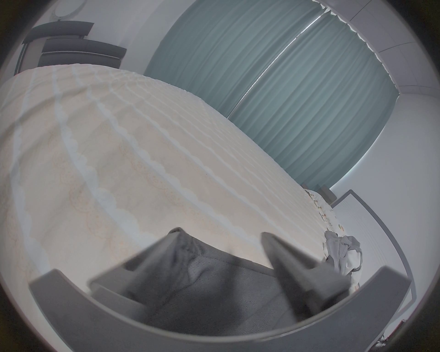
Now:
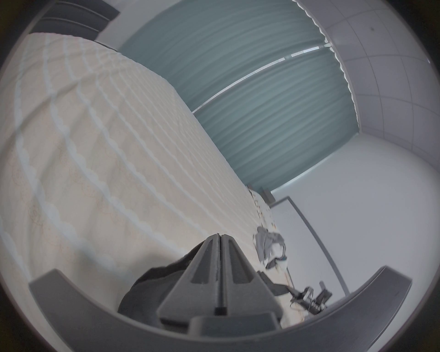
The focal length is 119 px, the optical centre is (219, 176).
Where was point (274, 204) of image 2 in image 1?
[336, 202]
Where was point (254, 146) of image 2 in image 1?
[300, 138]
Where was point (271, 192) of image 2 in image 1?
[330, 188]
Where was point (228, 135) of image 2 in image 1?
[269, 133]
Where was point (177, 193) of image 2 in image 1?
[217, 190]
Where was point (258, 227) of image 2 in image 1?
[326, 233]
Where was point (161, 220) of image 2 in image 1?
[186, 231]
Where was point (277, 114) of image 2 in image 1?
[314, 98]
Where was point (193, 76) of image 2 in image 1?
[217, 84]
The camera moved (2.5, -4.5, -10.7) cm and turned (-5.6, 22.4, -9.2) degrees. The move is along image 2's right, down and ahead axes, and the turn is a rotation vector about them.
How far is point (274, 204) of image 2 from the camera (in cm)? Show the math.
Match in image 1: (336, 202)
Lens distortion: too large to triangulate
Depth ≈ 163.6 cm
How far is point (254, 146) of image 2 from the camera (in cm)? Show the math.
Match in image 1: (300, 138)
Lens distortion: too large to triangulate
Depth ≈ 158.9 cm
